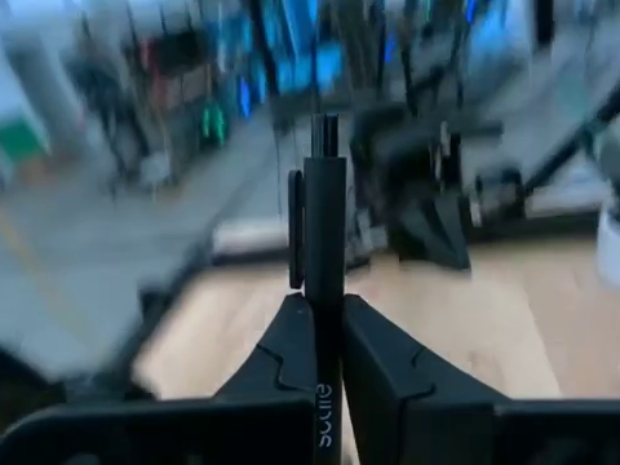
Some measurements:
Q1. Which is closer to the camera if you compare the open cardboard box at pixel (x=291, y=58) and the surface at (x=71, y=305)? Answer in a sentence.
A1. I can't find the open cardboard box in this picture.

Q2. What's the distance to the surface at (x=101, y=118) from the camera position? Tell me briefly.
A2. Around 4.02m.

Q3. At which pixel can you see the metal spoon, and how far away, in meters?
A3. I don't see any metal spoon in this image.

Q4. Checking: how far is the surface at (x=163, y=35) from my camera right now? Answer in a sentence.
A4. It's 4.23m away.

